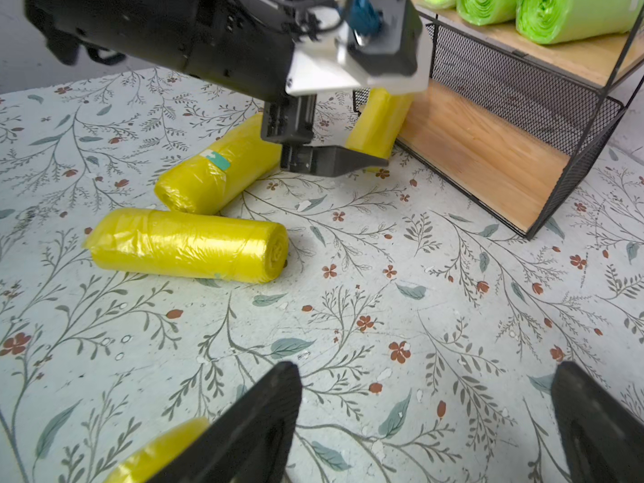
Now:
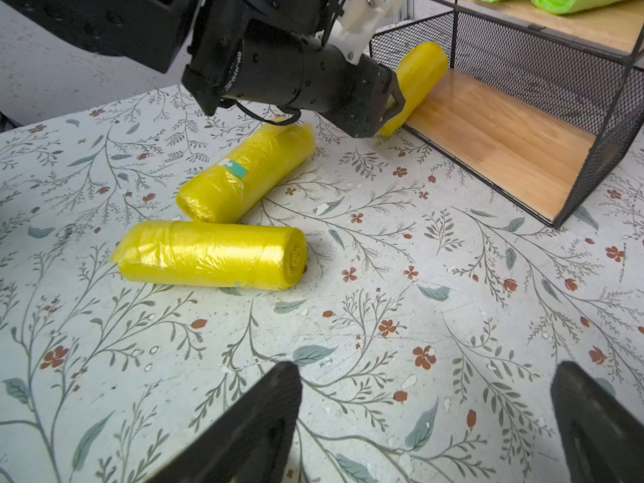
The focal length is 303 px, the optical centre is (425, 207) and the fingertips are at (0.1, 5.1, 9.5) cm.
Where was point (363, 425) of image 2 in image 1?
[339, 414]
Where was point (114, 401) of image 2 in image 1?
[82, 390]
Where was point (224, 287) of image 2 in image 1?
[202, 278]
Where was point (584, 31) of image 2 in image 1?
[564, 63]
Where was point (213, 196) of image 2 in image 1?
[194, 186]
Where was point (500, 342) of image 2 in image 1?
[471, 339]
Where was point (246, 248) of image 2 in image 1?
[228, 241]
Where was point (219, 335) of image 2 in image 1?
[195, 326]
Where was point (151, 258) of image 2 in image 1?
[128, 246]
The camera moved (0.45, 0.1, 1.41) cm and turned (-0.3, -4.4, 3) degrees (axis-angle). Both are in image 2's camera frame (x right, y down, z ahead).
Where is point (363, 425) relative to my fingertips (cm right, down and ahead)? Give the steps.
Match in image 1: (339, 414)
Lens distortion: small
Without the rotation = (339, 414) rotated by (0.3, 4.4, -3) degrees = (374, 412)
Disparity in y = 412 - 425 = -13 px
Pixels from centre = 412 - 207 = 205 px
Depth = (focal length · move down - pixels from centre · move ahead) / disparity = (303 · 0.1 - 205 · 1.41) / (-13) = (30.3 - 289.05) / (-13) = -258.75 / (-13) = 19.9 cm
Right of the camera ≈ -4.1 cm
Down from the camera ≈ 13.3 cm
From the fingertips = (right, down, depth) - fingertips = (-4.1, 13.3, 19.9) - (0.1, 5.1, 9.5) = (-4.2, 8.2, 10.4) cm
Between the fingers? no
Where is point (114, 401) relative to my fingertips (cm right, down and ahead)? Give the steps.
Match in image 1: (82, 390)
Lens distortion: small
Without the rotation = (82, 390) rotated by (0.3, 4.4, -3) degrees = (141, 390)
Disparity in x = 141 - 114 = 27 px
Pixels from centre = 141 - 425 = -284 px
Depth = (focal length · move right - pixels from centre · move ahead) / disparity = (303 · 0.45 - (-284) · 1.41) / 27 = (136.35 - (-400.44)) / 27 = 536.79 / 27 = 19.9 cm
Right of the camera ≈ -20.4 cm
Down from the camera ≈ 11.9 cm
From the fingertips = (right, down, depth) - fingertips = (-20.4, 11.9, 19.9) - (0.1, 5.1, 9.5) = (-20.5, 6.8, 10.4) cm
Between the fingers? no
